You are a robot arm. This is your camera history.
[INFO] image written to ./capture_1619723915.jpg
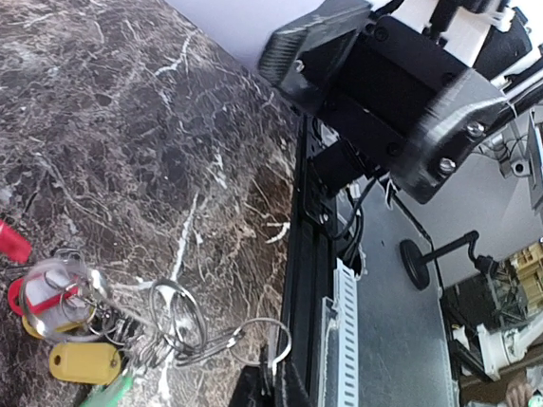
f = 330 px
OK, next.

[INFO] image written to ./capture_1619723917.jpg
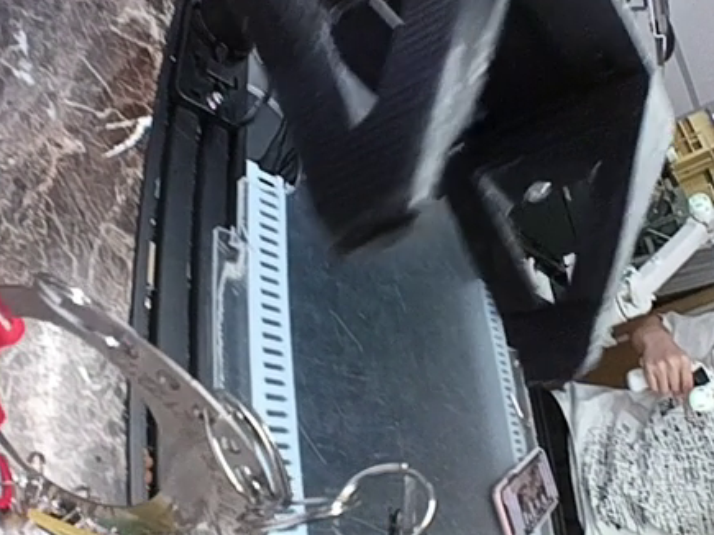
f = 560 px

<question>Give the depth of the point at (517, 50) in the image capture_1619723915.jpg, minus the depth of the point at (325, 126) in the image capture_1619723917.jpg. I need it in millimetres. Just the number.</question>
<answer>79</answer>
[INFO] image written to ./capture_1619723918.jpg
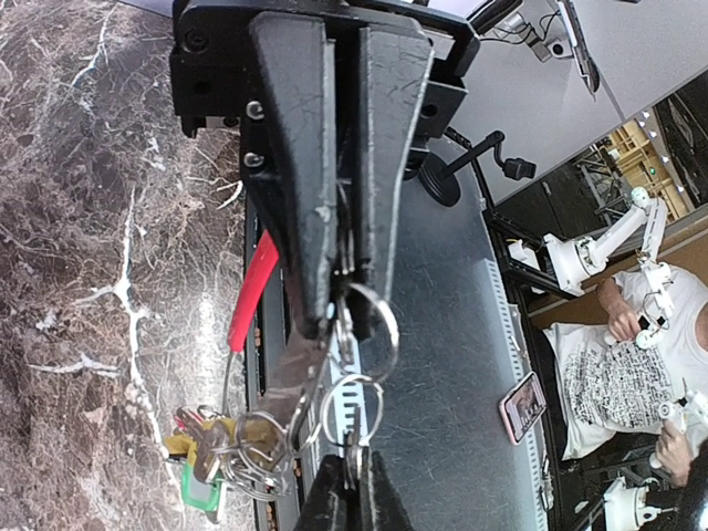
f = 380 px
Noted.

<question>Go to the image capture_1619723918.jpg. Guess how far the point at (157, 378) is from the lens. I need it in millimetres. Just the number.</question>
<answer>262</answer>
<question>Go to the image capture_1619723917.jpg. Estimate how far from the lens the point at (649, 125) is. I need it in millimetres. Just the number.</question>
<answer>119</answer>
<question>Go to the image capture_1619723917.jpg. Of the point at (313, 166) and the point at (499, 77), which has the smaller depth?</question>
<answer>point at (313, 166)</answer>
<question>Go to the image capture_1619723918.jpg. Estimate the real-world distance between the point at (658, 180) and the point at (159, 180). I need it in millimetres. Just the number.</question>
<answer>6567</answer>
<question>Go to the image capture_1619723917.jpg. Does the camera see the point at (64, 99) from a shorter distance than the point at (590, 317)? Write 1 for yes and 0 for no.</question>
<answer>0</answer>
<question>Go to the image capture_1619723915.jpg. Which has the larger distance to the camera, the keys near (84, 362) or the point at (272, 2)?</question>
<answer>point at (272, 2)</answer>
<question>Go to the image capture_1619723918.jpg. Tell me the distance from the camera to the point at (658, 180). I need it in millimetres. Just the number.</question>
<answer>4368</answer>
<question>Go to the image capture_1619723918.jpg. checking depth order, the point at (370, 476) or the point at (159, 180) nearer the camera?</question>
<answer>point at (370, 476)</answer>
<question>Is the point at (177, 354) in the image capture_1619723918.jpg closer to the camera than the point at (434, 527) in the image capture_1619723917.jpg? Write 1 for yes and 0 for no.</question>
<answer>1</answer>
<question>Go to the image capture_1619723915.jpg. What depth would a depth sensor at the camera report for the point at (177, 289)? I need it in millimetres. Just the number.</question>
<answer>226</answer>
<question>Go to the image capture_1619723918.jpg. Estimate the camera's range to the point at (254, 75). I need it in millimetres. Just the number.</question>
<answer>85</answer>
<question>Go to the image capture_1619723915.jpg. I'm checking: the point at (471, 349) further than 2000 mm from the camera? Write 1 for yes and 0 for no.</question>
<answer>0</answer>
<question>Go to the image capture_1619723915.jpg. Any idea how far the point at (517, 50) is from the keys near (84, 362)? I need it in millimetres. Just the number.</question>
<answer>316</answer>
